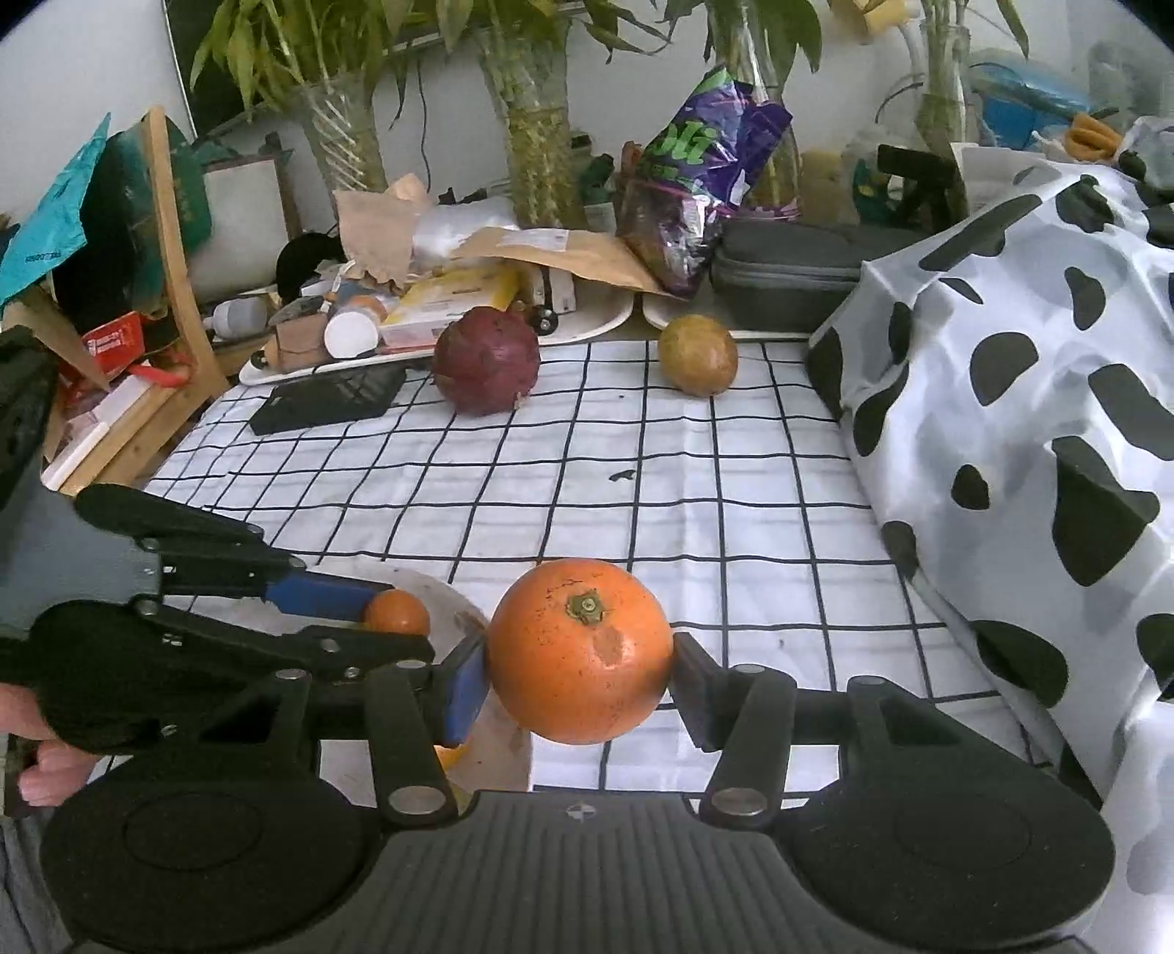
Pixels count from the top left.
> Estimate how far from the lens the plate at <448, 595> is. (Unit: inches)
9.2 inches
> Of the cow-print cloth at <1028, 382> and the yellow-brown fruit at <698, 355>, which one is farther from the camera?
The yellow-brown fruit
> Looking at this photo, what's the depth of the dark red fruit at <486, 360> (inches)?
13.7 inches
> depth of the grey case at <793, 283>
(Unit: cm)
35.0 centimetres
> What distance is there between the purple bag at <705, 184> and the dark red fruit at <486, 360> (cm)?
24.8 centimetres
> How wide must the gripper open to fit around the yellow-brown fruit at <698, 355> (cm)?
5.5 centimetres
